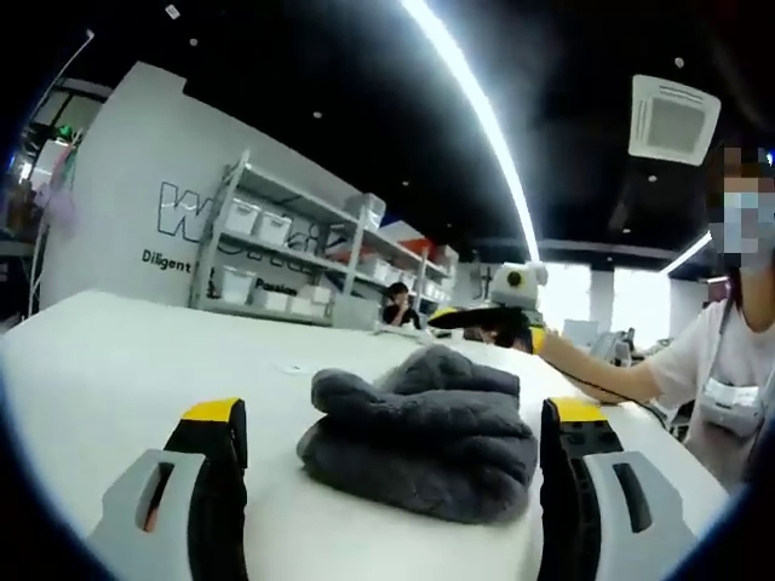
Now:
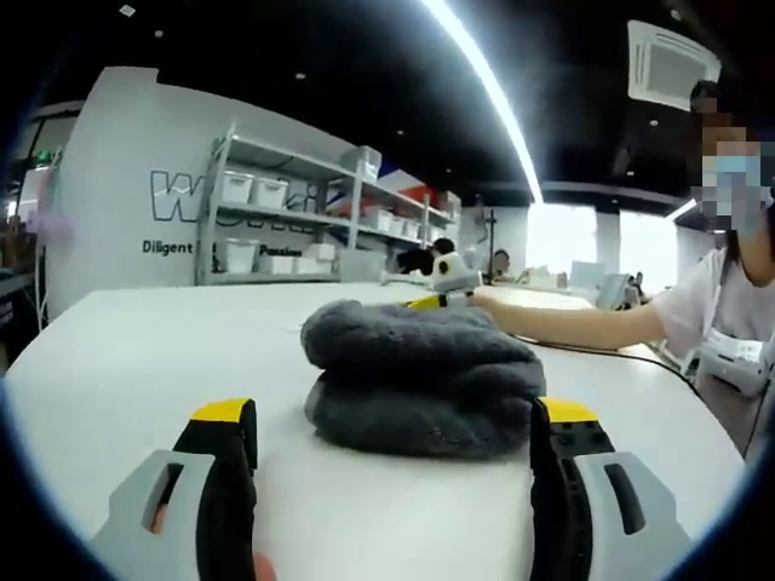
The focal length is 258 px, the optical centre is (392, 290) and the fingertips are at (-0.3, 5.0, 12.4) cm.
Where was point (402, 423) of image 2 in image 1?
[392, 478]
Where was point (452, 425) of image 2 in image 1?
[437, 487]
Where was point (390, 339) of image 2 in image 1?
[389, 410]
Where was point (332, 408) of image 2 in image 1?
[324, 452]
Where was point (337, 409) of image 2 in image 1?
[329, 454]
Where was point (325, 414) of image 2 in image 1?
[316, 456]
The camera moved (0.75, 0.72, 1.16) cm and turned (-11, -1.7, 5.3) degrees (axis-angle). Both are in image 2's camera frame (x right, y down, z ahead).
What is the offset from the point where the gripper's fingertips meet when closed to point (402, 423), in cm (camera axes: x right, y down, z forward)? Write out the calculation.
Same point in image 1: (392, 478)
Lens distortion: too large to triangulate
Depth ≈ 13.3 cm
Right of the camera ≈ 0.6 cm
Down from the camera ≈ 7.6 cm
Offset = (right, down, depth) − fingertips = (0.6, 7.6, 13.3) − (-0.3, 5.0, 12.4) = (0.9, 2.6, 0.9) cm
Between the fingers? no
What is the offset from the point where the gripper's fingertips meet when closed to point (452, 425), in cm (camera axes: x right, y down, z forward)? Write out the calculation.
Same point in image 1: (437, 487)
Lens distortion: too large to triangulate
Depth ≈ 13.0 cm
Right of the camera ≈ 3.4 cm
Down from the camera ≈ 7.7 cm
Offset = (right, down, depth) − fingertips = (3.4, 7.7, 13.0) − (-0.3, 5.0, 12.4) = (3.7, 2.7, 0.6) cm
Between the fingers? no
